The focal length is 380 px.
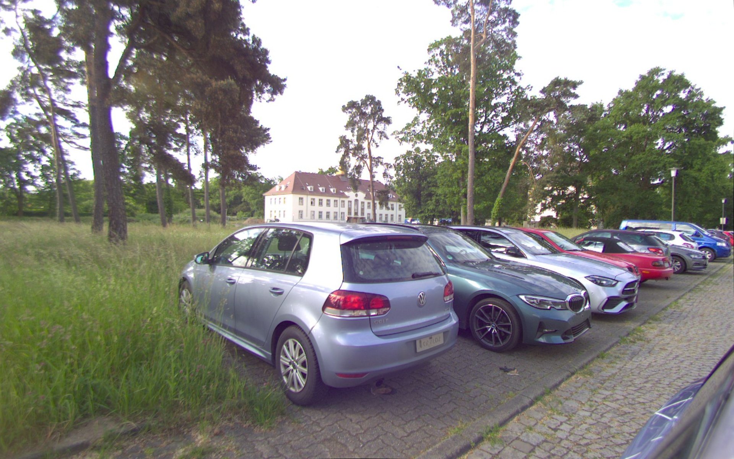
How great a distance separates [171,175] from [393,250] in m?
7.74

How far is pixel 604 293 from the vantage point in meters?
6.17

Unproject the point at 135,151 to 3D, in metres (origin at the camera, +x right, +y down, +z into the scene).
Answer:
(-5.68, -1.78, 9.50)

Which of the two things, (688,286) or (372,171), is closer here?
(688,286)

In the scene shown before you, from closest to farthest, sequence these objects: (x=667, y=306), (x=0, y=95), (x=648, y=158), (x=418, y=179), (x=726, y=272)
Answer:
1. (x=0, y=95)
2. (x=667, y=306)
3. (x=726, y=272)
4. (x=648, y=158)
5. (x=418, y=179)

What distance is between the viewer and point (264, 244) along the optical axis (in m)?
3.88

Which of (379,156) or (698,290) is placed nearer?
(698,290)

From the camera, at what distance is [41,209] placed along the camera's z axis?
262ft

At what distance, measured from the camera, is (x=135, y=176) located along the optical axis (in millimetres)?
45972

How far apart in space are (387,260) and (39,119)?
52.8m

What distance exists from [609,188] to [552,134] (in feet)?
55.8

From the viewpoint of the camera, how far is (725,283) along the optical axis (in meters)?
10.9

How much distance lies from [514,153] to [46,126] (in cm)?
5713

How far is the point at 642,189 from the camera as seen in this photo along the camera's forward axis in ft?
202

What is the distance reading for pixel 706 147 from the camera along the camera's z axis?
2220 inches

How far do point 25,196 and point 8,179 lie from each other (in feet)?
21.1

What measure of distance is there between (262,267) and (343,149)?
57.9 meters

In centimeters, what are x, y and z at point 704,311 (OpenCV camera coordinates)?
(642, 155, 712)

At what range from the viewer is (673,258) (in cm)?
1175

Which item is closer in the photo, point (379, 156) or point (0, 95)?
point (0, 95)

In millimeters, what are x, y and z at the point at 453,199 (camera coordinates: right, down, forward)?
(12795, -3436, 53314)

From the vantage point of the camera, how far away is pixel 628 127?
62.1m

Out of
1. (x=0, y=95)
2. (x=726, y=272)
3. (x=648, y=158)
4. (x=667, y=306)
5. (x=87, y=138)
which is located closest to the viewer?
(x=0, y=95)
